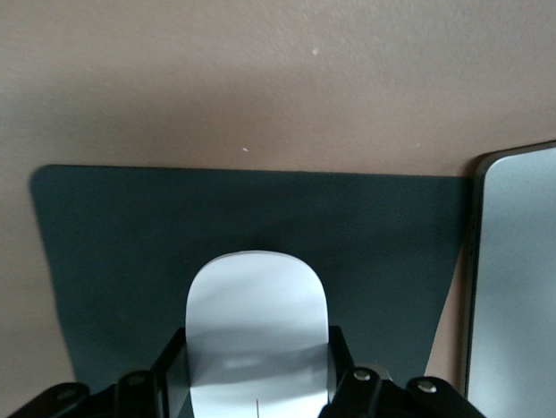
Operator: Please tell me the depth of the surface at (x=444, y=377) as seen from the camera. [centimetres]
Robot: 22.9
Operator: Give the depth of the surface at (x=471, y=244) relative to the camera. [centimetres]
Robot: 18.9
Operator: how much further is the surface at (x=415, y=170) than the surface at (x=97, y=114) from the cam
[centimetres]
Robot: 2.4
Operator: camera to the surface at (x=88, y=90) distance pls
[centimetres]
Robot: 14.3
Operator: Which one is more distant from the lens: the surface at (x=140, y=337) or the surface at (x=439, y=23)?
Robot: surface at (x=140, y=337)
Operator: From the surface at (x=439, y=23), how far is the surface at (x=415, y=170), in centimetres?
Robot: 6.5
